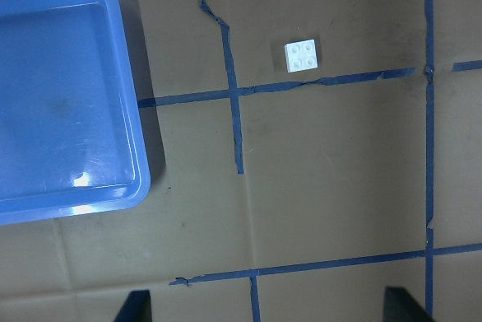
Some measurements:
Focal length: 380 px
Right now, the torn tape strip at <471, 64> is 17.3 inches from the gripper tips.
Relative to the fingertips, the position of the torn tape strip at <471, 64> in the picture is higher.
